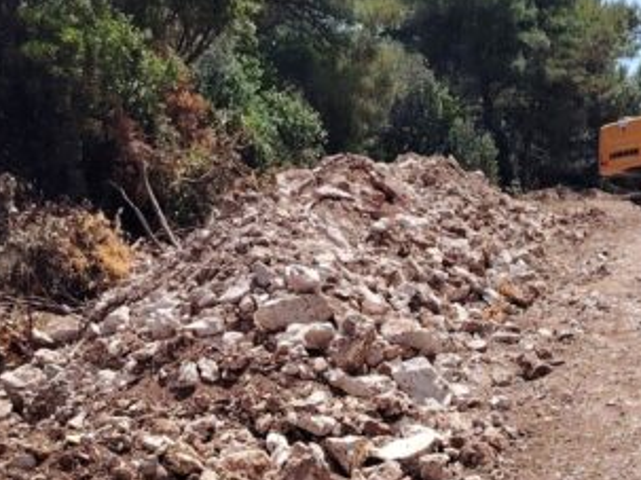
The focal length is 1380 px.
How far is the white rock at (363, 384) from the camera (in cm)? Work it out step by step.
Endpoints: (328, 381), (391, 388)
Actual size ≈ 34.2 cm
Apparent size = √((391 − 328)² + (388 − 381)²) = 63 px
Depth = focal length × actual size ÷ apparent size = 1380 × 34.2 ÷ 63 = 749.1 cm
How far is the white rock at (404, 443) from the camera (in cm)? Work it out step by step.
Endpoints: (376, 458), (440, 434)
Actual size ≈ 34.1 cm
Apparent size = √((440 − 376)² + (458 − 434)²) = 68 px
Depth = focal length × actual size ÷ apparent size = 1380 × 34.1 ÷ 68 = 692.0 cm
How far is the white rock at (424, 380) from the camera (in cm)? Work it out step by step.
Endpoints: (393, 382), (447, 382)
Actual size ≈ 29.9 cm
Apparent size = 447 − 393 = 54 px
Depth = focal length × actual size ÷ apparent size = 1380 × 29.9 ÷ 54 = 764.1 cm
